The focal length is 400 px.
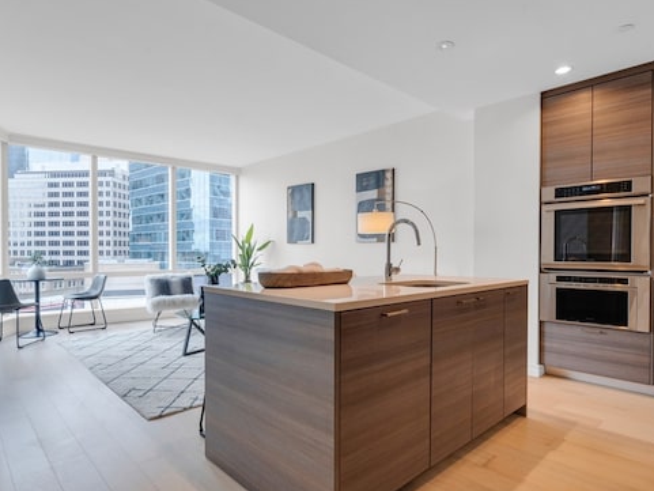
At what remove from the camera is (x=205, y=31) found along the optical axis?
2756 mm

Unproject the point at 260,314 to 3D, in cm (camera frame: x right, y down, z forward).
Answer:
(-27, 28, 160)

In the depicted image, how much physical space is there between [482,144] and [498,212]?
0.64 m

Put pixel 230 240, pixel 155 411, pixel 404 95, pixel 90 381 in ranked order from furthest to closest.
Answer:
pixel 230 240
pixel 404 95
pixel 90 381
pixel 155 411

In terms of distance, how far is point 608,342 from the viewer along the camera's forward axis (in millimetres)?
3050

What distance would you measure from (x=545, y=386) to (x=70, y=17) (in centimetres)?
417

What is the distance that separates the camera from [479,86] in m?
3.31

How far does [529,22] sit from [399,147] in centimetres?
247

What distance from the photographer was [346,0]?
217 cm

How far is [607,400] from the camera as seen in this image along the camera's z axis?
111 inches

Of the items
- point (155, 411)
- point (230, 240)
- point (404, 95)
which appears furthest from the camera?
point (230, 240)

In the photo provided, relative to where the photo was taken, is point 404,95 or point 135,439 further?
point 404,95

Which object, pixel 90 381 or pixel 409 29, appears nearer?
pixel 409 29

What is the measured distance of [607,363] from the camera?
3.05 m

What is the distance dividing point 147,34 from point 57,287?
4.19m

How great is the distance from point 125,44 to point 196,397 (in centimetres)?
253

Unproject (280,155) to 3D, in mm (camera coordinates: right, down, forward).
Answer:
(-734, -1412, 6474)

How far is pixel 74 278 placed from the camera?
5.64 meters

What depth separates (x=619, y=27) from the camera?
2433mm

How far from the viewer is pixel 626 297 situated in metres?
2.96

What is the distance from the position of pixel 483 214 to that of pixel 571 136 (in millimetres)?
899

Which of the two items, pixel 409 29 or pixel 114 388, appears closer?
pixel 409 29

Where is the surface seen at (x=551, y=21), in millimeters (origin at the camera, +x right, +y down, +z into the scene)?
(1276, -1273, 2366)
